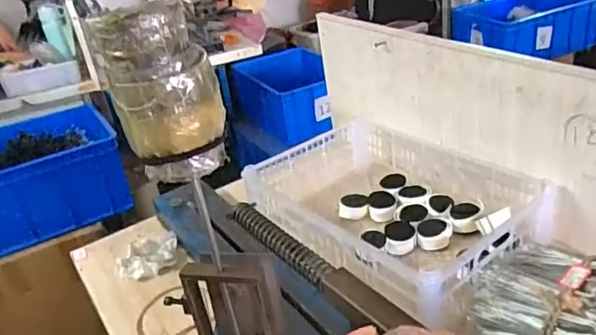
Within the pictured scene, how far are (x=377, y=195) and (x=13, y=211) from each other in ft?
3.55

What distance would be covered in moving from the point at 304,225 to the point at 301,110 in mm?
1448

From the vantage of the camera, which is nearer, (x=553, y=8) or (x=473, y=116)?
(x=473, y=116)

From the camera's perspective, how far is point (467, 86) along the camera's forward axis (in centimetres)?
78.9

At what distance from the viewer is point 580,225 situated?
72.0cm

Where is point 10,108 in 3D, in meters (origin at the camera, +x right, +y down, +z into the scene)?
(-0.914, -0.188, 1.685)

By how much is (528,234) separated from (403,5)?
2.17 meters

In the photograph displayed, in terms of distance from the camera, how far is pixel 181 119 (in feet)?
1.04

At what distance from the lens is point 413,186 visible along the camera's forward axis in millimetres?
892

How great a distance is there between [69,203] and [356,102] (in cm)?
95.2

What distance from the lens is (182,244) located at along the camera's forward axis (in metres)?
0.87

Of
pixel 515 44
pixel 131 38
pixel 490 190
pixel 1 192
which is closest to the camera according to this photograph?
pixel 131 38

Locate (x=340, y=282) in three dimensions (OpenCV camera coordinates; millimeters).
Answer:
(44, 118, 533)

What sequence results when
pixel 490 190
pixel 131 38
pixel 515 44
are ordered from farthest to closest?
pixel 515 44 > pixel 490 190 > pixel 131 38

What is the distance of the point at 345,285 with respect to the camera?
52.6 cm

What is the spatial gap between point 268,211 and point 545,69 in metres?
0.45

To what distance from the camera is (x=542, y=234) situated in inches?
29.58

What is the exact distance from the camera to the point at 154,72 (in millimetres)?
304

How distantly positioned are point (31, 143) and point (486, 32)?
1938 millimetres

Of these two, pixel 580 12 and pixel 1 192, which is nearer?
pixel 1 192

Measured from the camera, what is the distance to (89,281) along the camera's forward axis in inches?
32.98

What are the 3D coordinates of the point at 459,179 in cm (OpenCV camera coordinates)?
(26.2, 1.9, 83.8)
